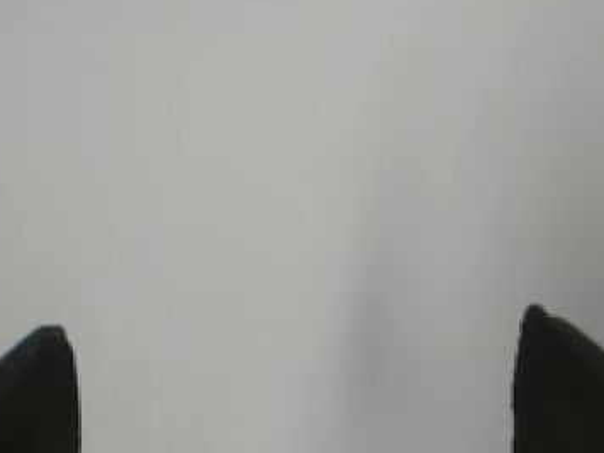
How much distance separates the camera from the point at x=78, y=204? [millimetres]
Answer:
320 millimetres
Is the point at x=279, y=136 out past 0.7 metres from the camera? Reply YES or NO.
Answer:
NO
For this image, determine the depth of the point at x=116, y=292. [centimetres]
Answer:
30.0 centimetres
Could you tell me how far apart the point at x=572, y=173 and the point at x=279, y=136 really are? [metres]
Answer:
0.106 metres
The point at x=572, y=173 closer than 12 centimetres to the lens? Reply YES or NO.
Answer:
NO
